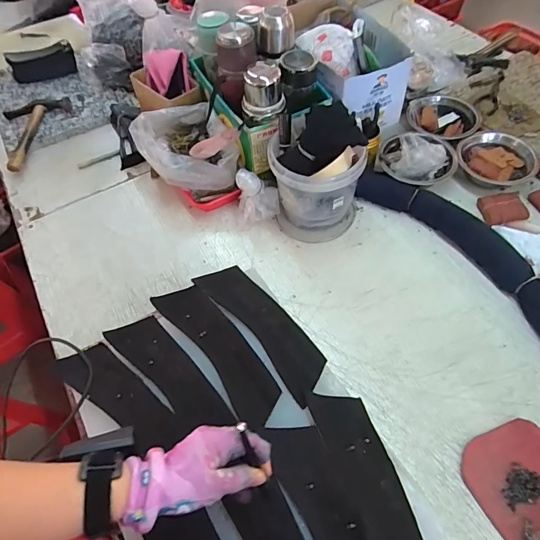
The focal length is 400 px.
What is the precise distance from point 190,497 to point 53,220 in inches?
25.82

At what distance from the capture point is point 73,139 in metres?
0.955

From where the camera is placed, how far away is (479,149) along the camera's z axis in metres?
0.783

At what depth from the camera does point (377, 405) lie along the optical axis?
55.7 centimetres

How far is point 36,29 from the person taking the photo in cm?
119.4

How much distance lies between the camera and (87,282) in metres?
0.713

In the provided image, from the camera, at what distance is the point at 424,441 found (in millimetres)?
523

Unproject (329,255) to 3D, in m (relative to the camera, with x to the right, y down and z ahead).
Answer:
(0.106, -0.025, 0.709)

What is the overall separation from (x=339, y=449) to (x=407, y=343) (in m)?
0.218

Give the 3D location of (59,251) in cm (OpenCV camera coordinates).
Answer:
(-39.8, -3.4, 76.2)

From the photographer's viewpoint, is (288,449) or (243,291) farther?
(243,291)

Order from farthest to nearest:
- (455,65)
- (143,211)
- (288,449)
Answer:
1. (455,65)
2. (143,211)
3. (288,449)

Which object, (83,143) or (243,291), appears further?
(83,143)

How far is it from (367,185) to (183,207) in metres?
0.361

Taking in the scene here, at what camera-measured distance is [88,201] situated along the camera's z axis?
83.8cm

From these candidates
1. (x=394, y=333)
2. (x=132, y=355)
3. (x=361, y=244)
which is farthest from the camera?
(x=361, y=244)

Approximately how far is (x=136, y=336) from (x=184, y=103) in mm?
482

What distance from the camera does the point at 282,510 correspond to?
0.421 meters

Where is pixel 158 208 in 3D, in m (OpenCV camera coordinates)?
(-0.226, -0.125, 0.816)

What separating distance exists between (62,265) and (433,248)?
66.8 centimetres

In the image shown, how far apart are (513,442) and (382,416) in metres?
0.164

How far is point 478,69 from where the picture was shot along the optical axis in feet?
3.073

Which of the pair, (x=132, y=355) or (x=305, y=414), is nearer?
(x=305, y=414)
